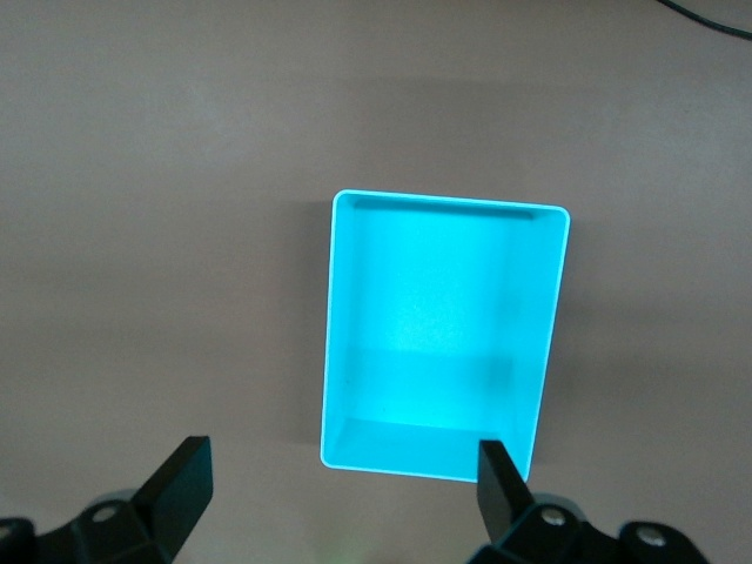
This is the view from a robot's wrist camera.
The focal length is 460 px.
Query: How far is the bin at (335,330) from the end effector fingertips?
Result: The bin at (335,330) is 34.7 centimetres away.
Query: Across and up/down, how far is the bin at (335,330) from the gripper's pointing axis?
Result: It's 3.4 centimetres to the left and 3.3 centimetres down.
